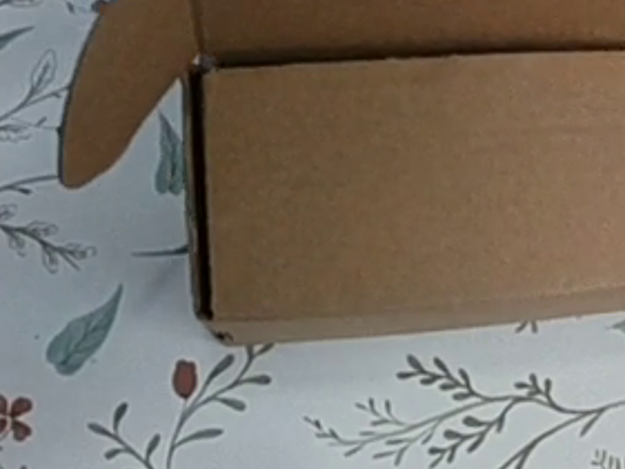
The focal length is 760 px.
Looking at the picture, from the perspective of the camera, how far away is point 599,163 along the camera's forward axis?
144mm

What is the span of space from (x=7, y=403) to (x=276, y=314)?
0.119 m

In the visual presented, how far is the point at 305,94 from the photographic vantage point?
5.58 inches

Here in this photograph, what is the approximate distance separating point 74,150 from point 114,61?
1.7 centimetres

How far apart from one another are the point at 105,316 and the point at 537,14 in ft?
0.496

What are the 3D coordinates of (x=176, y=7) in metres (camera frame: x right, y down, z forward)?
(-0.022, -0.037, 0.119)

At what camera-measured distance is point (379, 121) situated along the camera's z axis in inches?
5.58

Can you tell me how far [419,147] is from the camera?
14.1cm

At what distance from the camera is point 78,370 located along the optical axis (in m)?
0.217

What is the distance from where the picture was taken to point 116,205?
0.744 ft

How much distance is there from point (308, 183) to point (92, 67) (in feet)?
0.155

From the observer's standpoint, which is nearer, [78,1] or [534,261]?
[534,261]

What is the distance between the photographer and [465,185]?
0.141 metres

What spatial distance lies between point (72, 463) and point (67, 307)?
0.047 meters

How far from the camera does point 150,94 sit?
0.133m

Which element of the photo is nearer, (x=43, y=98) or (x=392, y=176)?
(x=392, y=176)

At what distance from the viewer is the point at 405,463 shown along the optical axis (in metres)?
0.232

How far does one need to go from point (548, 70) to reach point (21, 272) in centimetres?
16.0

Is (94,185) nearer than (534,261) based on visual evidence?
No

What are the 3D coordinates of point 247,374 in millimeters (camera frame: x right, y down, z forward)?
(-19, 43, 227)

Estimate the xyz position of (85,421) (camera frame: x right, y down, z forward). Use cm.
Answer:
(-6.7, 5.7, 21.5)
